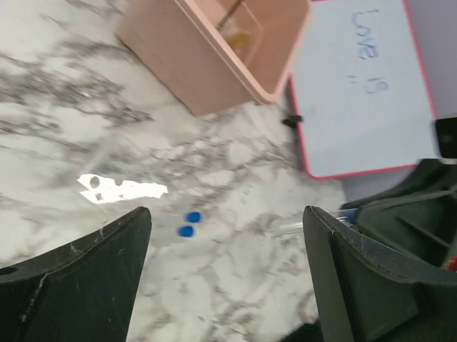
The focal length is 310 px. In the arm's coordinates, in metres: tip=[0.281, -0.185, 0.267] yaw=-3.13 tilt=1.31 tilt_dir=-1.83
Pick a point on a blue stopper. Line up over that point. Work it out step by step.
Blue stopper: pixel (184, 231)
Going straight down, the gripper lands at: (60, 248)
Offset right in the picture ≈ 0.151 m
Offset up in the picture ≈ 0.033 m
Picture right, in the arm's axes = (cos(yaw), sin(yaw)) = (cos(-3.13), sin(-3.13)) = (-1.000, -0.012)
Picture up, in the arm's axes = (-sin(yaw), cos(yaw)) = (0.012, -1.000)
Move = offset right × picture right + offset up × picture up = 0.151 × (-1.000, -0.012) + 0.033 × (0.012, -1.000) = (-0.151, -0.035) m
Goal = tip + move = (0.281, -0.185) + (-0.151, -0.035) = (0.130, -0.220) m
Length of the move = √((-0.151)² + (-0.035)²) = 0.155 m
Lined up before moving (within 0.02 m)? 0.155 ≥ 0.02, so no
